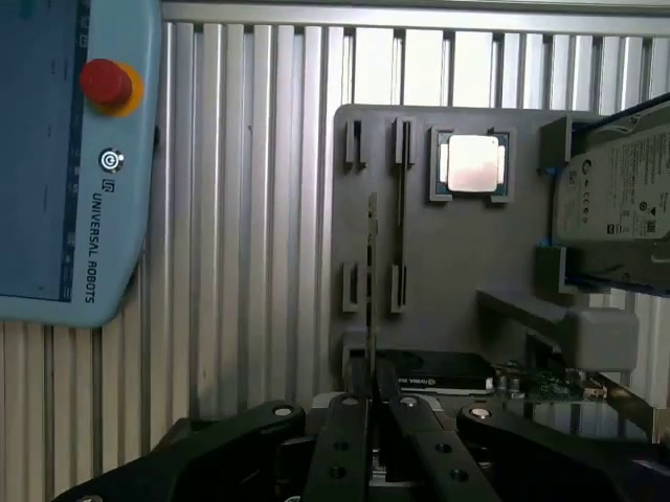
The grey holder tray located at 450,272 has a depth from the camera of 33 cm.
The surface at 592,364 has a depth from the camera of 19 cm.
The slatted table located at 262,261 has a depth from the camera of 33 cm.
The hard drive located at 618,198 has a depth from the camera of 25 cm.
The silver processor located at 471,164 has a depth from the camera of 31 cm.
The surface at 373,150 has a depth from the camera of 32 cm.
